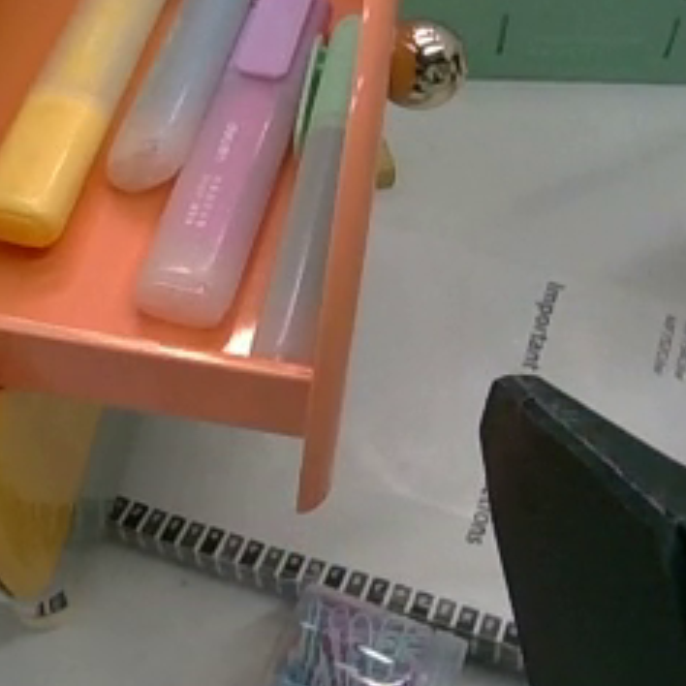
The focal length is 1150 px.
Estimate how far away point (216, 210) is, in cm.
27.5
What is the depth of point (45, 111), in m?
0.293
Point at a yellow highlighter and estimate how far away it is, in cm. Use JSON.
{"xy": [33, 184], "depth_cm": 27.6}
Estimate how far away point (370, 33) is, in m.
0.238
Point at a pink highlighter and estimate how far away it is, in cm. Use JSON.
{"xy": [213, 213], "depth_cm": 27.4}
